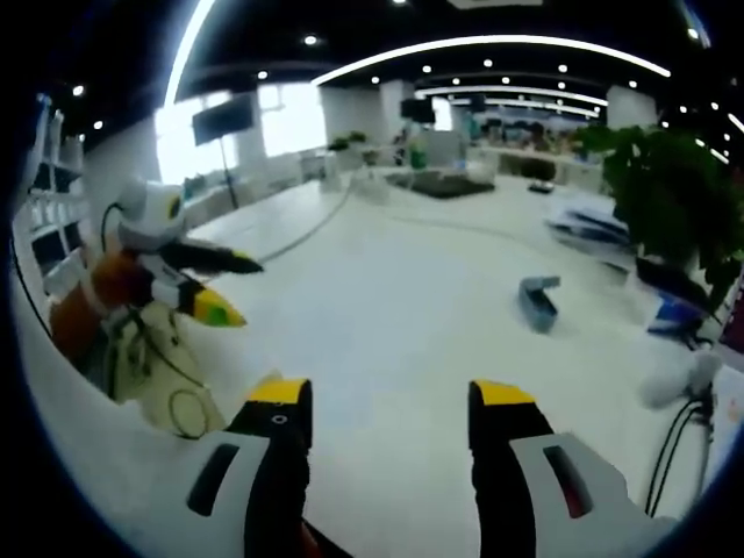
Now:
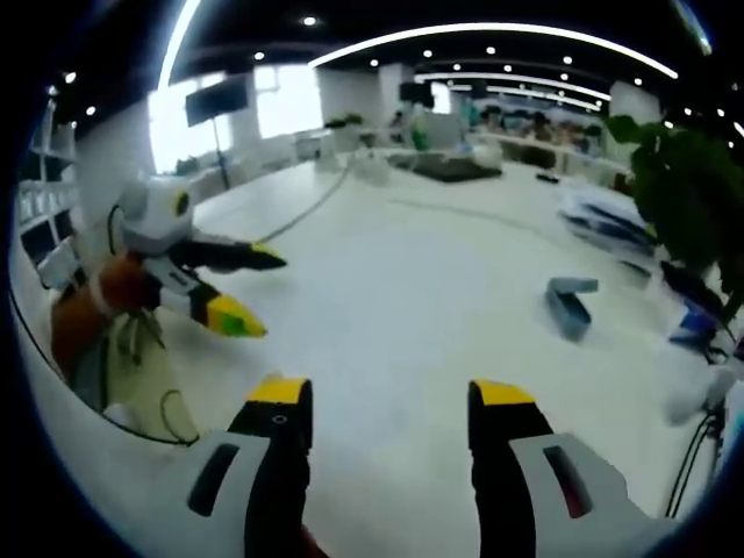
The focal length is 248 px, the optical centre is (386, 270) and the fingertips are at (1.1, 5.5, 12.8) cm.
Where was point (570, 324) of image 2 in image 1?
[539, 318]
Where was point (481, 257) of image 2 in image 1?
[466, 265]
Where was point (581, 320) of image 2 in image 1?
[549, 313]
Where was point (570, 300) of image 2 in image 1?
[539, 297]
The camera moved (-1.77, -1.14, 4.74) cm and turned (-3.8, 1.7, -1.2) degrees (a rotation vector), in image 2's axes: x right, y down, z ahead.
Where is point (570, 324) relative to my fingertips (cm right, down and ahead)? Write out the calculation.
In image 1: (539, 318)
Lens distortion: too large to triangulate
Depth by eye ≈ 17.7 cm
Right of the camera ≈ 16.8 cm
Down from the camera ≈ 5.0 cm
Offset = (right, down, depth) − fingertips = (16.8, 5.0, 17.7) − (1.1, 5.5, 12.8) = (15.7, -0.5, 4.9) cm
Is that point where the fingertips would close? no
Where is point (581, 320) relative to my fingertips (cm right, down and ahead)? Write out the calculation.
In image 1: (549, 313)
Lens distortion: too large to triangulate
Depth by eye ≈ 17.1 cm
Right of the camera ≈ 17.8 cm
Down from the camera ≈ 4.5 cm
Offset = (right, down, depth) − fingertips = (17.8, 4.5, 17.1) − (1.1, 5.5, 12.8) = (16.7, -1.0, 4.3) cm
Is that point where the fingertips would close? no
